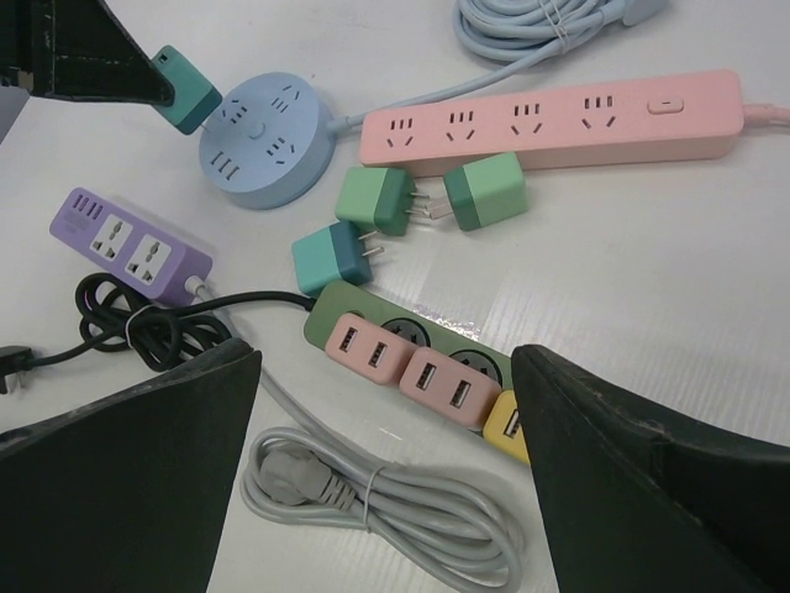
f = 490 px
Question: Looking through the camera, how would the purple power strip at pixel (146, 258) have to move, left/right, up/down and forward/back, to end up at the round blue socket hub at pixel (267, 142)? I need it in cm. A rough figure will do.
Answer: 9 centimeters right, 9 centimeters up, 0 centimeters back

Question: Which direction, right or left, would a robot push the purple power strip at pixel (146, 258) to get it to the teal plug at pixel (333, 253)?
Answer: right

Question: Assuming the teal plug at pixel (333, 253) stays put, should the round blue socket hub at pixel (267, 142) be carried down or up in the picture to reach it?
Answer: down

